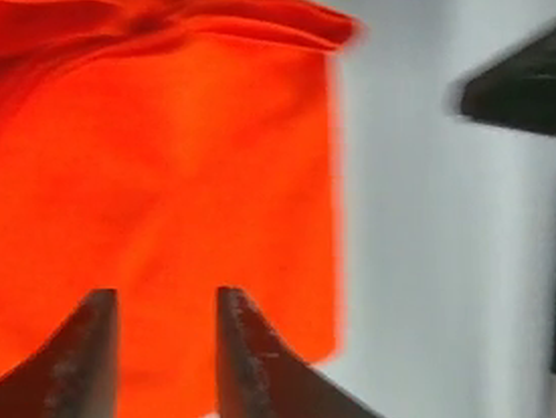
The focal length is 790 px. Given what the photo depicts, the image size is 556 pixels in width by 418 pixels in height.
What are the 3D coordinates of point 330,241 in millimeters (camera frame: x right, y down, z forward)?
(25, 15, 401)

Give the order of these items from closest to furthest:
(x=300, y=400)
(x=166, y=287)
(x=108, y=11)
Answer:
(x=300, y=400)
(x=108, y=11)
(x=166, y=287)

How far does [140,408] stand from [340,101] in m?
0.179

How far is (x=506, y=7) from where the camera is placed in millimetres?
491

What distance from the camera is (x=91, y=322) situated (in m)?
0.124

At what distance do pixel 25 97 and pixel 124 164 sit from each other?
5.1 cm

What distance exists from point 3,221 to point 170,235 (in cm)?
7.6

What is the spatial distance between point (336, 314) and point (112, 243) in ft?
0.485

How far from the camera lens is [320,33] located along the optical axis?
36.9 centimetres

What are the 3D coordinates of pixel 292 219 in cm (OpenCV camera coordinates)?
(0.6, 0.4, 37.9)

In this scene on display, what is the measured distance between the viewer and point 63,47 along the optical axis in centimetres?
27.8

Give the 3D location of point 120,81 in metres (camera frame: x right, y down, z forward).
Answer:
(-0.060, -0.049, 0.297)

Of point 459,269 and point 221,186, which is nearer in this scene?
point 221,186

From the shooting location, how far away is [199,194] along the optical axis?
33.6 centimetres

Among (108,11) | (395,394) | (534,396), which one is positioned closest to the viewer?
(108,11)

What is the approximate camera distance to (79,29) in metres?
0.279

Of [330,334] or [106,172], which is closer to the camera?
[106,172]

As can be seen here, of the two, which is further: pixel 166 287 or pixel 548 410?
pixel 548 410

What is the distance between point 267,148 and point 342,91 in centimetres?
6.6

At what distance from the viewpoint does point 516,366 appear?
57.8cm

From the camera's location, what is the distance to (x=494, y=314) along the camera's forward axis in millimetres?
545

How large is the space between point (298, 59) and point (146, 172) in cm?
9.4

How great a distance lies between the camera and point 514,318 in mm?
563
